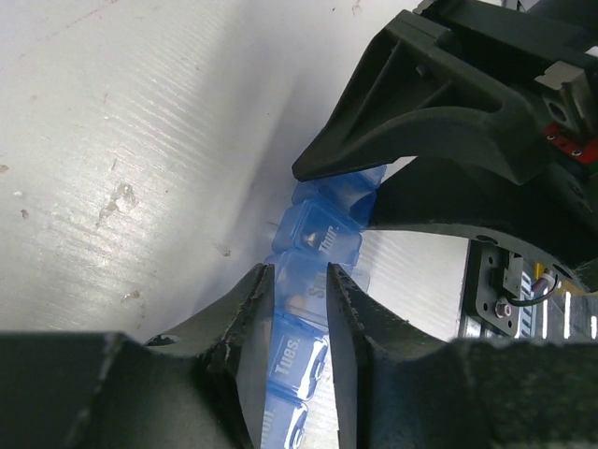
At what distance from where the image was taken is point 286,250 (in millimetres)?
168

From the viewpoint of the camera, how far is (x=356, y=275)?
213 millimetres

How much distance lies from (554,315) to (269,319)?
363 mm

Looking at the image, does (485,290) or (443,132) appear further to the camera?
(485,290)

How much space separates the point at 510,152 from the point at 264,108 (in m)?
0.134

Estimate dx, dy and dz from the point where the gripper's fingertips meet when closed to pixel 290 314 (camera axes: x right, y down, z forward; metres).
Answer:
(-0.004, 0.019, 0.008)

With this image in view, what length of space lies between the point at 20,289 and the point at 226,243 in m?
0.078

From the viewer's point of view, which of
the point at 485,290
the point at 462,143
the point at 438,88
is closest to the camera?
the point at 462,143

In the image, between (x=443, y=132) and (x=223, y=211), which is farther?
(x=223, y=211)

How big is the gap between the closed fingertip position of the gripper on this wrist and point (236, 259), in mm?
37

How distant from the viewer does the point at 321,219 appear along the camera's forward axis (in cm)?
17.5

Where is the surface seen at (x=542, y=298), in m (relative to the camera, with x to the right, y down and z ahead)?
(0.234, 0.068, 0.348)

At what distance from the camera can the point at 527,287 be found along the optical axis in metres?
0.347

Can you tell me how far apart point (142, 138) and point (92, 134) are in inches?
0.74

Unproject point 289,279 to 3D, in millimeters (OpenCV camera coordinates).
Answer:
(-5, 23, 163)

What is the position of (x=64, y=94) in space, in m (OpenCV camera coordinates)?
(-0.090, -0.051, 0.139)

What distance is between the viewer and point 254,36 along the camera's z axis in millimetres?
196

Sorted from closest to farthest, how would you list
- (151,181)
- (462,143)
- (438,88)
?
1. (462,143)
2. (438,88)
3. (151,181)

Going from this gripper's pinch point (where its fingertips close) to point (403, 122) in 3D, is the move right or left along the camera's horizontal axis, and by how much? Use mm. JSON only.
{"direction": "right", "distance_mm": 33}

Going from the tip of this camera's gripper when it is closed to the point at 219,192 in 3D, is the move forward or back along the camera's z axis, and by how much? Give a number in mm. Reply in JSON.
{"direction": "forward", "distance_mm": 21}

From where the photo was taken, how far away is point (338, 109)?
6.89 inches

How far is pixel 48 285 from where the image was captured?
127mm

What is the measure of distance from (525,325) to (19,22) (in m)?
0.402

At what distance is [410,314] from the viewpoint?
237 millimetres

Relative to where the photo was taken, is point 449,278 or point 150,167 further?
point 449,278

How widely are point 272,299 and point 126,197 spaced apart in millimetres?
72

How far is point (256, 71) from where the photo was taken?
7.63 inches
